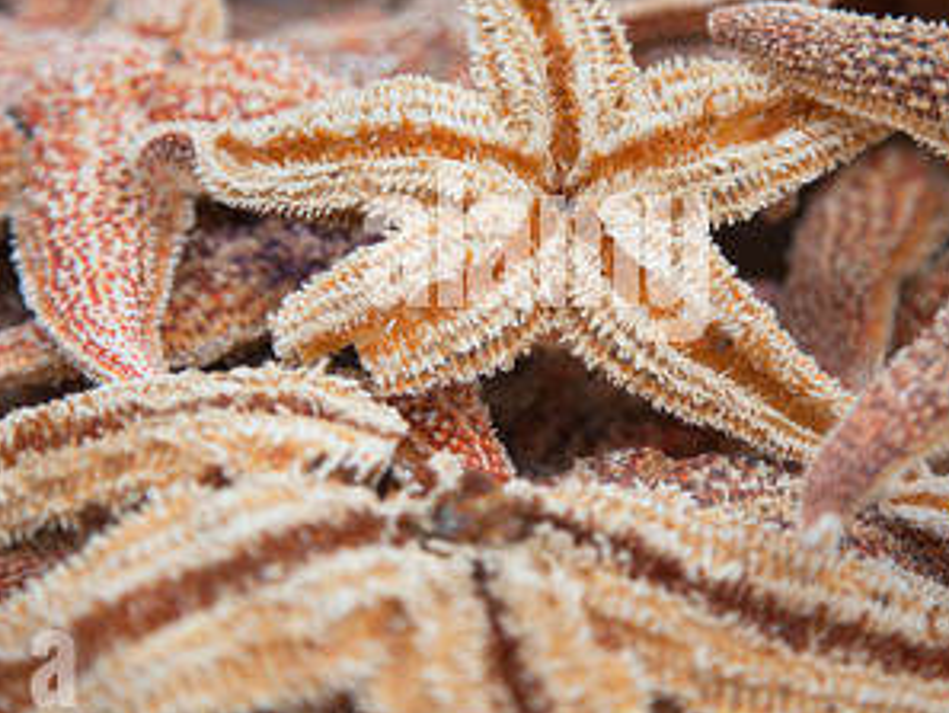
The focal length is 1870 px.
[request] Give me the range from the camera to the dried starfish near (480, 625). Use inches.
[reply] 9 inches
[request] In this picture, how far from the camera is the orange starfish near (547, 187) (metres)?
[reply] 0.29 metres
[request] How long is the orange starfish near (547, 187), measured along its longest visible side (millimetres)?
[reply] 109 millimetres
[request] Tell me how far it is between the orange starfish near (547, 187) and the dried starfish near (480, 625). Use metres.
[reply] 0.08 metres
